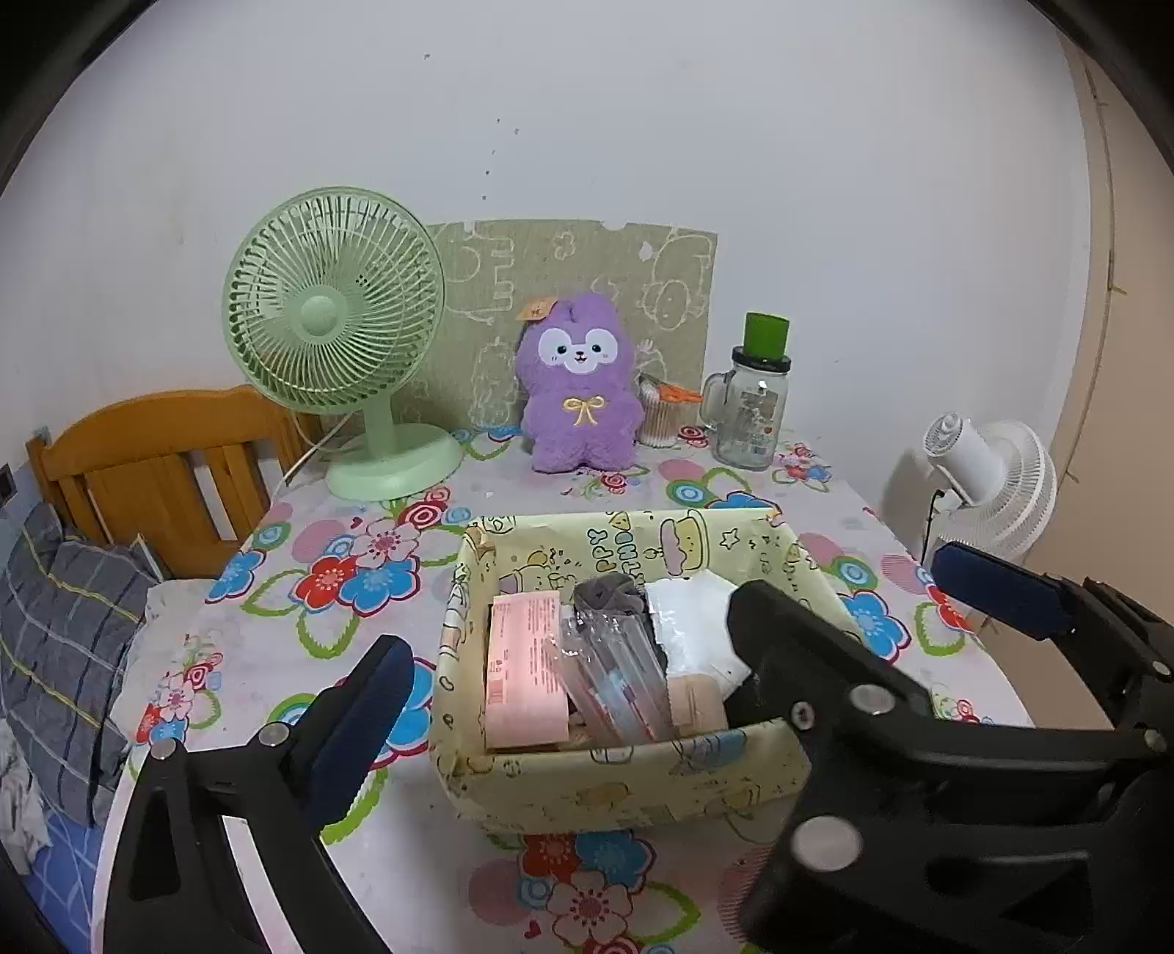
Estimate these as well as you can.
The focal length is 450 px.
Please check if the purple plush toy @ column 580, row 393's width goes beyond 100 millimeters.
yes

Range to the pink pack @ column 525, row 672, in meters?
It's about 0.208 meters away.

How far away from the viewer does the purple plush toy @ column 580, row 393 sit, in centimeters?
48.0 centimeters, roughly.

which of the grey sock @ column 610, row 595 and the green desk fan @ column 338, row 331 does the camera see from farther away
It would be the green desk fan.

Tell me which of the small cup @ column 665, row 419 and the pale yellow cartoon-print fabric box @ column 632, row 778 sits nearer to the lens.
I'd say the pale yellow cartoon-print fabric box.

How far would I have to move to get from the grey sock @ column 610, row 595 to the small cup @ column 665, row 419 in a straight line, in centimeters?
I'd say 36.8 centimeters.

